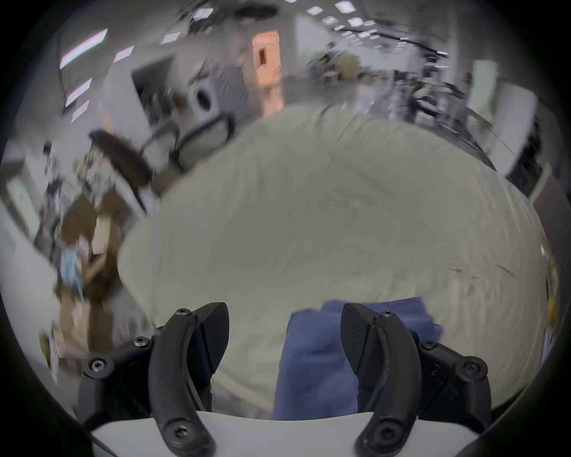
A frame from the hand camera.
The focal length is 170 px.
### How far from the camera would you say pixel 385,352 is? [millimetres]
roughly 51 mm

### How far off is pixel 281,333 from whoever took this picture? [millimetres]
roughly 223 mm

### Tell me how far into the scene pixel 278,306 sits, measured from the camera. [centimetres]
roughly 24.8 cm

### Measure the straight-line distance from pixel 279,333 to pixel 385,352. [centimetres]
roughly 20.7 cm

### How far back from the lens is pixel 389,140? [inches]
roughly 20.2 in

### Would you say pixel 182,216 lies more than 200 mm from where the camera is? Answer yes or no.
yes

